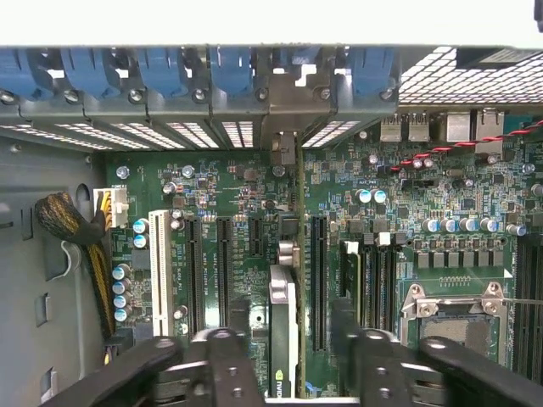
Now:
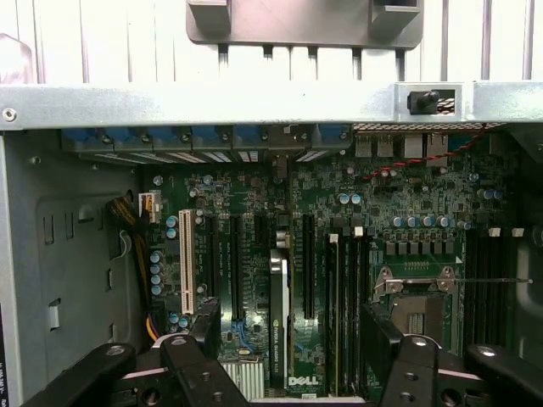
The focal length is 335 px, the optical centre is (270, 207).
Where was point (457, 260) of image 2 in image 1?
[506, 274]
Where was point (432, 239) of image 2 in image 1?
[475, 248]
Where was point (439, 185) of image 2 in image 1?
[485, 179]
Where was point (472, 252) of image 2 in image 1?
[525, 264]
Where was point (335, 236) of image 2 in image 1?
[354, 244]
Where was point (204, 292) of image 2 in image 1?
[184, 317]
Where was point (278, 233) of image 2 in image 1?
[282, 244]
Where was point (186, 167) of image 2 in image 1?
[160, 155]
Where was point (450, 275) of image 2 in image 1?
[497, 293]
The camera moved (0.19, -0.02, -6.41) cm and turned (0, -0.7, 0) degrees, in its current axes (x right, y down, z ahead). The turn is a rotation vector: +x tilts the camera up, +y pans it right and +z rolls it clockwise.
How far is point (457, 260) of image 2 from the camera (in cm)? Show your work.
Match in image 1: (506, 274)
Lens distortion: small
Without the rotation = (506, 274) rotated by (0, 0.7, 0) degrees = (512, 275)
Parallax in x = 512 − 457 = 55 px
Pixels from centre = 512 − 270 = 242 px
Depth = (focal length × move right − pixels from centre × move ahead) ÷ parallax = (335 × 0.19 − 242 × (-6.41)) ÷ 55 = (63.65 − (-1551.22)) ÷ 55 = 1614.87 ÷ 55 = 29.4 cm
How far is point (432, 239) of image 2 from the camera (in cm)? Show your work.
Match in image 1: (475, 248)
Lens distortion: small
Without the rotation = (475, 248) rotated by (0, 0.7, 0) degrees = (481, 248)
Parallax in x = 481 − 432 = 49 px
Pixels from centre = 481 − 270 = 211 px
Depth = (focal length × move right − pixels from centre × move ahead) ÷ parallax = (335 × 0.19 − 211 × (-6.41)) ÷ 49 = (63.65 − (-1352.51)) ÷ 49 = 1416.16 ÷ 49 = 28.9 cm
